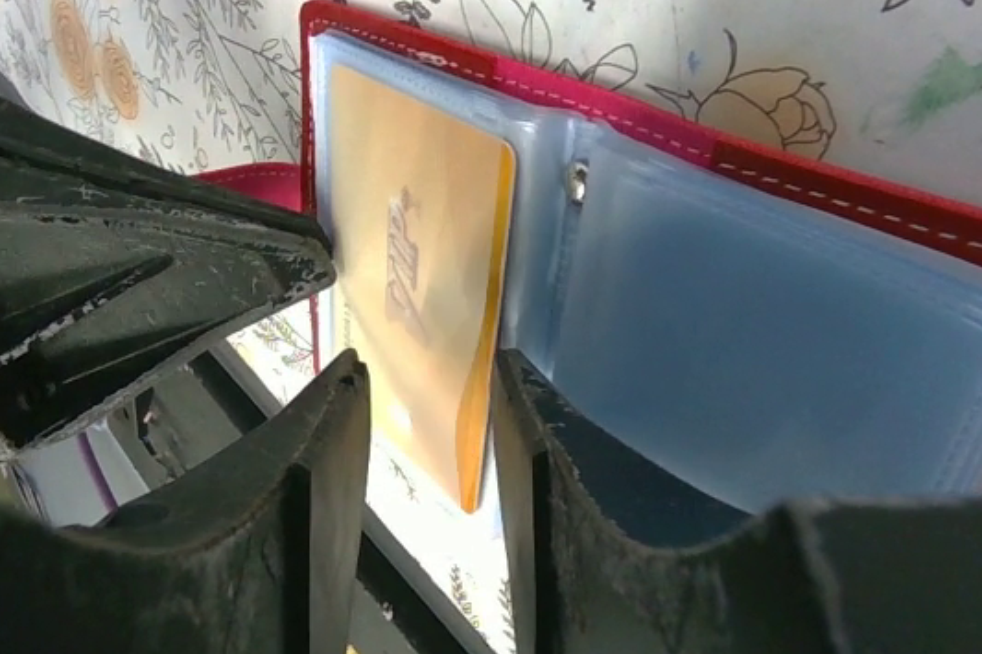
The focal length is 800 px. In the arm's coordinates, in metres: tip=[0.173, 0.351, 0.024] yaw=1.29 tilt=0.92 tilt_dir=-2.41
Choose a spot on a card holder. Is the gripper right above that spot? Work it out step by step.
Card holder: pixel (798, 354)
Going straight down, the gripper lands at: (467, 347)
Gap right in the image ≈ 0.060 m
Gap up in the image ≈ 0.024 m
Image right, in the arm's axes = (cos(yaw), sin(yaw)) = (cos(1.29), sin(1.29)) = (0.277, 0.961)
Image up, in the arm's axes = (-sin(yaw), cos(yaw)) = (-0.961, 0.277)
Move = gap right × image right + gap up × image up = 0.060 × (0.277, 0.961) + 0.024 × (-0.961, 0.277) = (-0.006, 0.064) m
Target = tip + move = (0.173, 0.351) + (-0.006, 0.064) = (0.167, 0.415) m
Distance to move = √((-0.006)² + 0.064²) = 0.064 m
Lined up (within 0.02 m)? 0.064 ≥ 0.02, so no
